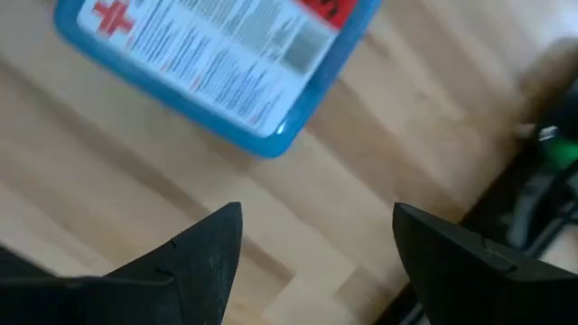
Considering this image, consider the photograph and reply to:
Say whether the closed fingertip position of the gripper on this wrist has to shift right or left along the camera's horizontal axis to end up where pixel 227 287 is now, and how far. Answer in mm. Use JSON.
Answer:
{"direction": "left", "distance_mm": 31}

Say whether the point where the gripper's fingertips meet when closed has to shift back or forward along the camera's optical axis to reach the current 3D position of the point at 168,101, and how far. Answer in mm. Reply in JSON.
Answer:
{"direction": "forward", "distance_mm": 42}

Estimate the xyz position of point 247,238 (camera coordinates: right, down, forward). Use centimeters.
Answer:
(-3.5, 5.6, 21.7)

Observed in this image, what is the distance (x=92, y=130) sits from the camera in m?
0.18

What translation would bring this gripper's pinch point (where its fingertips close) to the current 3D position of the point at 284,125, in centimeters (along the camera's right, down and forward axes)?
(-1.7, -4.0, 5.7)

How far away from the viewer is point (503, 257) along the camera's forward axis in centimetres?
6.4

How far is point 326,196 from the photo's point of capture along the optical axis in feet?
0.74

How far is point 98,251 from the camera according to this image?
196mm

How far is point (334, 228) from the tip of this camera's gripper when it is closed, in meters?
0.13

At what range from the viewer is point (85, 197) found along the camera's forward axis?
0.619ft

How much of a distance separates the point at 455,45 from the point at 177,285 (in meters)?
0.25

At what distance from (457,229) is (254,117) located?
114 mm

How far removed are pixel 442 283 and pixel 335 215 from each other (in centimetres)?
15.2

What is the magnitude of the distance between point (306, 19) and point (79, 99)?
0.477 feet

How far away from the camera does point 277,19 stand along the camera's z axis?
15.5cm

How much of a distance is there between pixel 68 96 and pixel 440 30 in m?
0.26

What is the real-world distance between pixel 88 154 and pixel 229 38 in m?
0.12

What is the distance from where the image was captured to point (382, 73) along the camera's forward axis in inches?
8.56

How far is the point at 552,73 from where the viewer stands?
250 millimetres

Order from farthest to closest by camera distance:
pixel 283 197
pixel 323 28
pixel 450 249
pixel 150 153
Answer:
pixel 283 197, pixel 150 153, pixel 323 28, pixel 450 249

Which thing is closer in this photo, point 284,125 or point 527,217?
point 284,125

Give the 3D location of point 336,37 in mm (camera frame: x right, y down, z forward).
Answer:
(23, -70, 163)

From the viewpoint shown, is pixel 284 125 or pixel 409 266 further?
pixel 284 125

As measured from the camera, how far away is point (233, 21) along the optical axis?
5.94 inches

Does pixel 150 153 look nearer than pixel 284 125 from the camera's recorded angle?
No

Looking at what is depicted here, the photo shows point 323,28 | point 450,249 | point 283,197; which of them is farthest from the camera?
point 283,197

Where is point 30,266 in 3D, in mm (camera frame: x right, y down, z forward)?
(-172, 67, 188)
